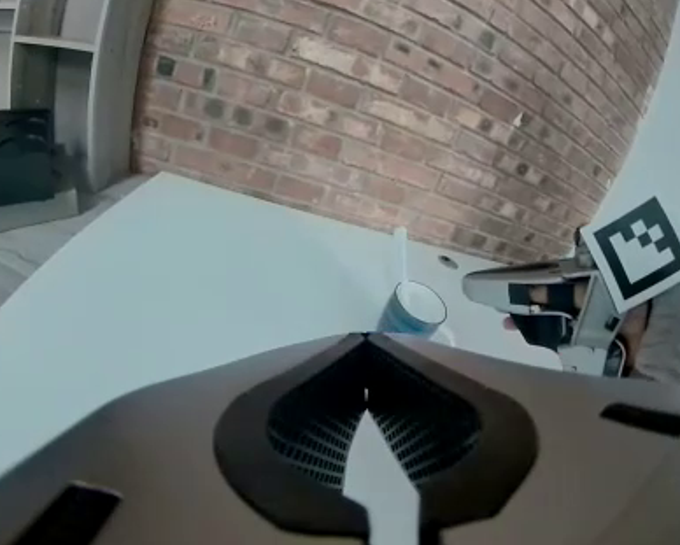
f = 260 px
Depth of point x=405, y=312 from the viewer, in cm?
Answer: 31 cm
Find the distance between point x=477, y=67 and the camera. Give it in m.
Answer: 0.40 m
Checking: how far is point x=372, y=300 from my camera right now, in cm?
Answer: 47 cm
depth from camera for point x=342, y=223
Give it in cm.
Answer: 63 cm
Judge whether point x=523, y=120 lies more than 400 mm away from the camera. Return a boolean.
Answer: true
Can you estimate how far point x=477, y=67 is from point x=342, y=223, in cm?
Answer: 47 cm
